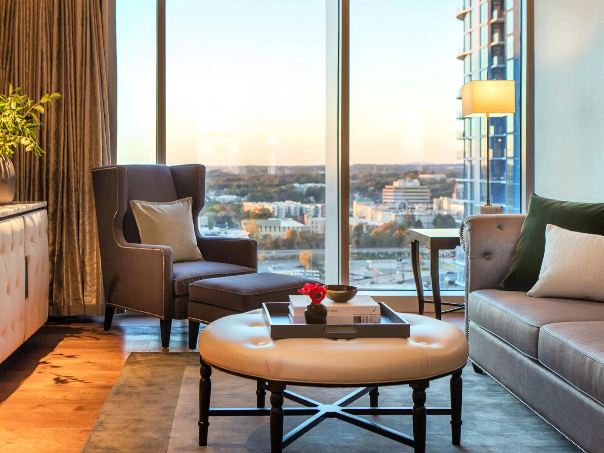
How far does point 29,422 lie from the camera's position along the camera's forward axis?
255 centimetres

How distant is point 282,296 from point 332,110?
6.12 feet

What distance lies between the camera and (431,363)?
6.36ft

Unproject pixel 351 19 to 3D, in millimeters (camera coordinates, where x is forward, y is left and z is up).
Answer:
(4734, -368, 1550)

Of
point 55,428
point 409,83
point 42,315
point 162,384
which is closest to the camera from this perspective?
point 55,428

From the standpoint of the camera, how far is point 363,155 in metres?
4.80

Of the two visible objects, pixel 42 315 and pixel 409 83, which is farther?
pixel 409 83

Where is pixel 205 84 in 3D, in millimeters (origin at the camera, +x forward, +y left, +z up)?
(4715, 723, 1062)

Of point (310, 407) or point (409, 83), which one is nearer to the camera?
point (310, 407)

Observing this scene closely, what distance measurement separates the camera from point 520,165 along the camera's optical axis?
16.0 feet

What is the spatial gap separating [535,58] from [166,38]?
277 cm

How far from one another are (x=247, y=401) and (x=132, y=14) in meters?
3.10

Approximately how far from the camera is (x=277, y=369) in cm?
190

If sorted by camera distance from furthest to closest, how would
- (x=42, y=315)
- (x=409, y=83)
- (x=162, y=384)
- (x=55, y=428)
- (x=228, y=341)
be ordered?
1. (x=409, y=83)
2. (x=42, y=315)
3. (x=162, y=384)
4. (x=55, y=428)
5. (x=228, y=341)

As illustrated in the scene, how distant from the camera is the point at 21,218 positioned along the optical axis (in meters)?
3.34

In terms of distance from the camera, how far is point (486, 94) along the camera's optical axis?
399cm

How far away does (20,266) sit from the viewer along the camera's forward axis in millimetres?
3305

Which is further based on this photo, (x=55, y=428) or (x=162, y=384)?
(x=162, y=384)

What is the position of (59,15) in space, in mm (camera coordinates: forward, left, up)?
(4266, 1636, 1425)

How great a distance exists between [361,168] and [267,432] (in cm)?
275

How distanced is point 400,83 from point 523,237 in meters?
2.06

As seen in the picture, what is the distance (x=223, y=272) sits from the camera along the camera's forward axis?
379 centimetres

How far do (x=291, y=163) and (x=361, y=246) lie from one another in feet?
2.73
